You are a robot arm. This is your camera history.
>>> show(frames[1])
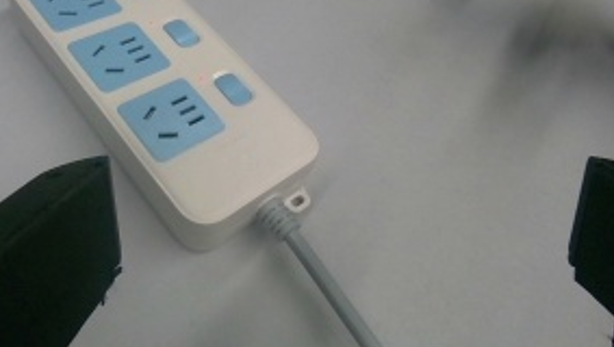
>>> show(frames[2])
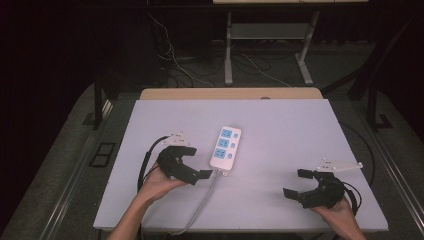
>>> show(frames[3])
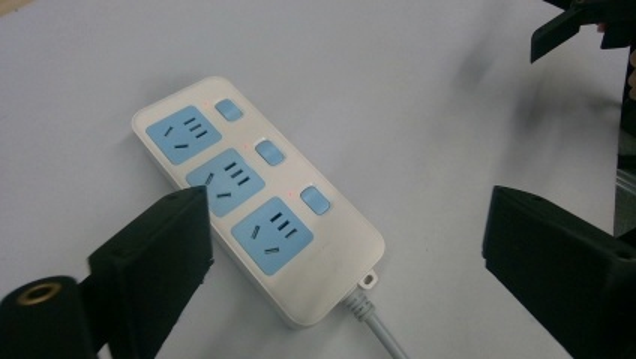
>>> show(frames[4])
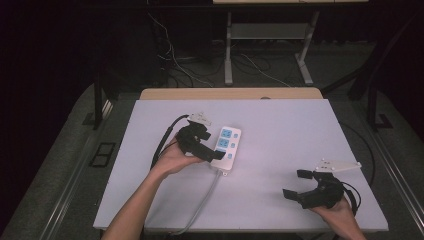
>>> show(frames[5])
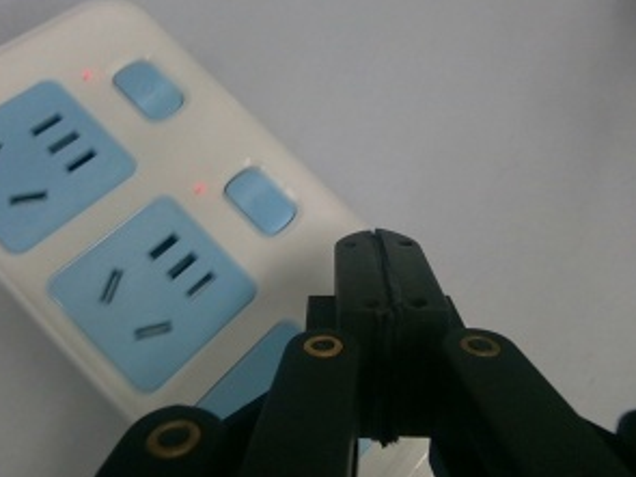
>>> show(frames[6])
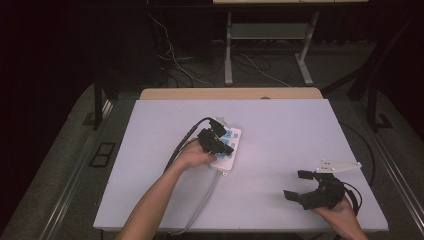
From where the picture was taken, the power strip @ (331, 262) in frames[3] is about 18cm away.
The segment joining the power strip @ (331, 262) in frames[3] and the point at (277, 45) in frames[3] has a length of 21cm.
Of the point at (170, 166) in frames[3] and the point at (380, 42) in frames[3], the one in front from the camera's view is the point at (170, 166) in frames[3].
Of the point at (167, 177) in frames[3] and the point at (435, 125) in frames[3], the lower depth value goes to the point at (167, 177) in frames[3].
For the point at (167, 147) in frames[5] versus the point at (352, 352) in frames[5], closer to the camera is the point at (352, 352) in frames[5].
